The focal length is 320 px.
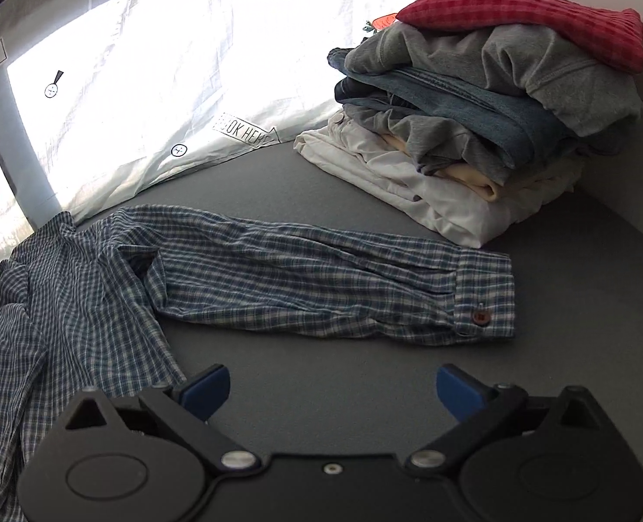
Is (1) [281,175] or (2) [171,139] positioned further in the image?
(2) [171,139]

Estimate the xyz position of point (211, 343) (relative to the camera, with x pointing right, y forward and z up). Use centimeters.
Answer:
(-8.7, 23.9, -6.3)

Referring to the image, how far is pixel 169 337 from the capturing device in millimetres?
249

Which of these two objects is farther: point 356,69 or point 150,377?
point 356,69

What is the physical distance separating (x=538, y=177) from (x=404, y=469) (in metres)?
0.310

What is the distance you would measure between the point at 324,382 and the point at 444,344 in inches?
3.34

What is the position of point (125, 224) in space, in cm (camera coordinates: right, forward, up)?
(-25.1, 35.8, 5.1)

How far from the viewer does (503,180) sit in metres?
0.218

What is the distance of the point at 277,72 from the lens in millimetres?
498

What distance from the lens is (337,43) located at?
48.8cm

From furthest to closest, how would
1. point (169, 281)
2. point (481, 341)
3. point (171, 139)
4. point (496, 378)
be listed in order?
point (171, 139), point (169, 281), point (481, 341), point (496, 378)

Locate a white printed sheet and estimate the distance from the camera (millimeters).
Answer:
(155, 72), 417 millimeters

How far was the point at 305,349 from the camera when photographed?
0.222 meters

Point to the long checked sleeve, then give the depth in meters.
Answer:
(329, 284), 0.247 meters

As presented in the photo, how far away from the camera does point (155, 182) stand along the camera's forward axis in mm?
516

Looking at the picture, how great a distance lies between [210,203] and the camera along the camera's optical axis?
16.44 inches

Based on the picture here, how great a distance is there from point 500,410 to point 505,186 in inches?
8.71

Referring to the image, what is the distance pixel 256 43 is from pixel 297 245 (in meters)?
0.404

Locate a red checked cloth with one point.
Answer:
(526, 11)

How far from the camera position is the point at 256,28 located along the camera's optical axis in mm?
430
